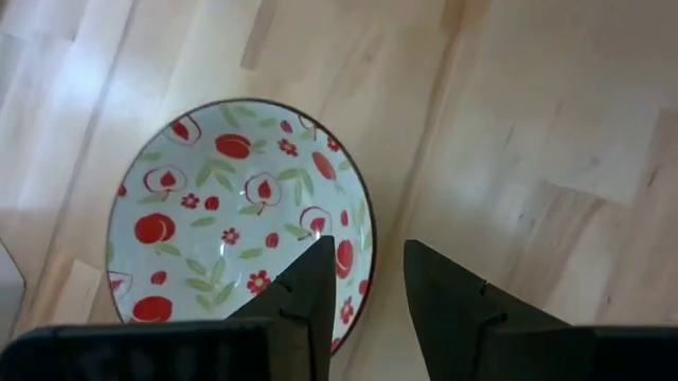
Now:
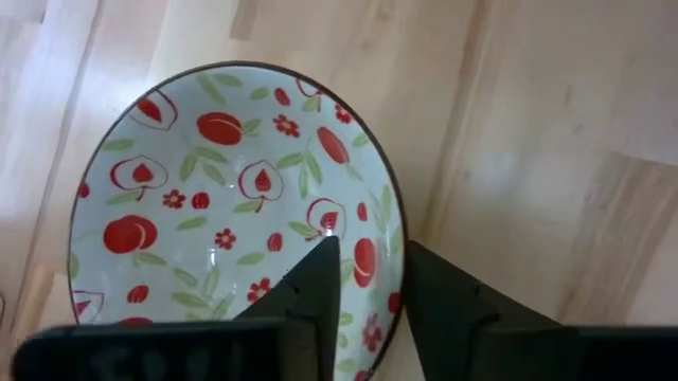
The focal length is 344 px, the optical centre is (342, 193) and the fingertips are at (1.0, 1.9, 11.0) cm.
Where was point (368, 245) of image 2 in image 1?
[347, 245]
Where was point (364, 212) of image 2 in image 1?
[346, 219]
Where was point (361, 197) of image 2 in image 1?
[344, 207]
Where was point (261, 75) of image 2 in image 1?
[271, 110]
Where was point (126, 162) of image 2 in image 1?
[156, 170]
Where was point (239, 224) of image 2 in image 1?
[243, 224]
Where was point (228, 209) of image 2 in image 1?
[234, 211]
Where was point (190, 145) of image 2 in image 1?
[207, 158]
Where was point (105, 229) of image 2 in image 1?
[136, 223]
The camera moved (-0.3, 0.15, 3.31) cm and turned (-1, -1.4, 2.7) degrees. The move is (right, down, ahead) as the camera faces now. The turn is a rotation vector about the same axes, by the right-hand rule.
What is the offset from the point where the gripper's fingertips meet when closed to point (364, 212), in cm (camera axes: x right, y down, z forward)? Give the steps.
In image 1: (346, 219)
Lens distortion: small
Without the rotation = (346, 219) rotated by (1, 1.4, -2.7) degrees = (355, 213)
Disparity in x = 355 - 364 = -9 px, too small to triangulate
Estimated depth ≈ 11.9 cm
Right of the camera = (x - centre x) × depth / focal length = (364 - 342) × 11.9 / 344 = 0.8 cm
Down from the camera = (y - centre y) × depth / focal length = (212 - 193) × 11.9 / 344 = 0.7 cm
From the fingertips = (right, down, depth) - fingertips = (0.8, 0.7, 11.9) - (1.0, 1.9, 11.0) = (-0.2, -1.2, 0.9) cm
If I closed now, would that point be between the fingertips? maybe
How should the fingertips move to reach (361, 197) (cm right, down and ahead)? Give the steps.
In image 1: (344, 207)
Lens distortion: small
Without the rotation = (344, 207) rotated by (1, 1.4, -2.7) degrees = (353, 201)
Disparity in x = 353 - 361 = -8 px, too small to triangulate
Estimated depth ≈ 11.8 cm
Right of the camera = (x - centre x) × depth / focal length = (361 - 342) × 11.8 / 344 = 0.7 cm
Down from the camera = (y - centre y) × depth / focal length = (197 - 193) × 11.8 / 344 = 0.1 cm
From the fingertips = (right, down, depth) - fingertips = (0.7, 0.1, 11.8) - (1.0, 1.9, 11.0) = (-0.3, -1.8, 0.8) cm
If I closed now, would that point be between the fingertips? maybe
